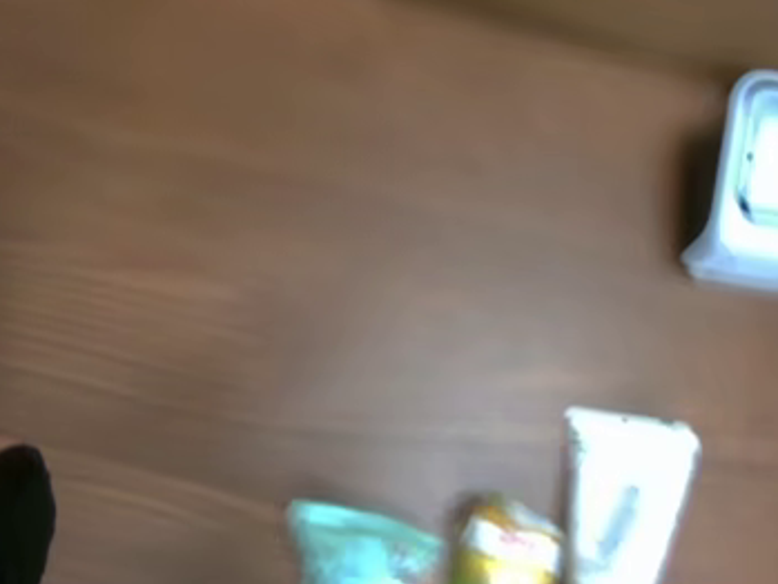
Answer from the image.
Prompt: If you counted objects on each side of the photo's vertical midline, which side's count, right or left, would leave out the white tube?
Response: Left.

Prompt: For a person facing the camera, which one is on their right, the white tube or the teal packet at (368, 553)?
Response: The teal packet.

